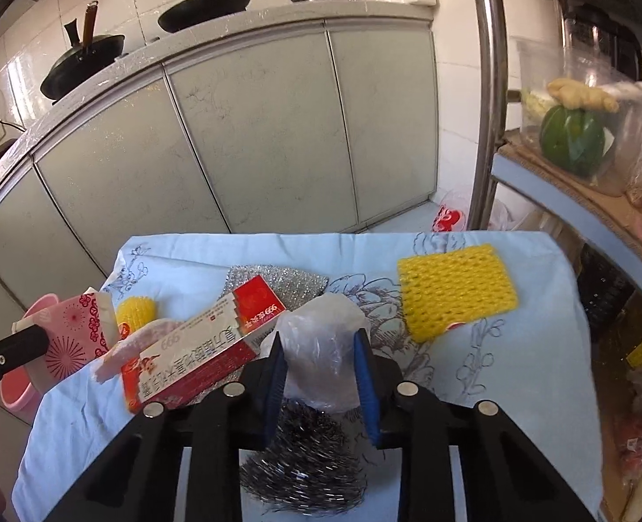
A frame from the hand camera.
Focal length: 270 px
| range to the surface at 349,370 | 11.5 centimeters. |
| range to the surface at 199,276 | 24.5 centimeters. |
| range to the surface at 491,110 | 27.0 centimeters. |
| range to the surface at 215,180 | 62.6 centimeters. |
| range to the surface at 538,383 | 12.1 centimeters. |
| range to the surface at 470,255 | 17.4 centimeters. |
